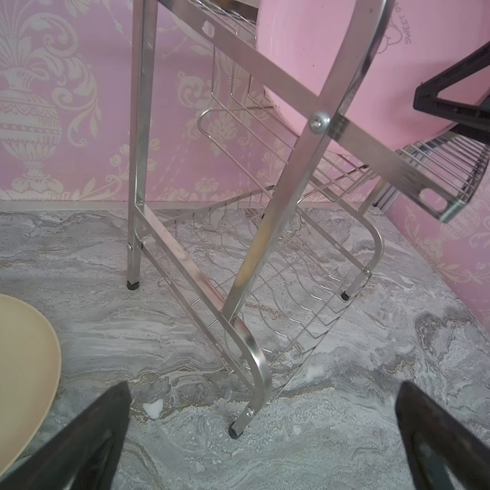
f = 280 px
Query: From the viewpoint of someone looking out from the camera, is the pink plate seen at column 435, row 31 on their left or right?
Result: right
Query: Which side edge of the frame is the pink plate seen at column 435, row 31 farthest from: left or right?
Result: left
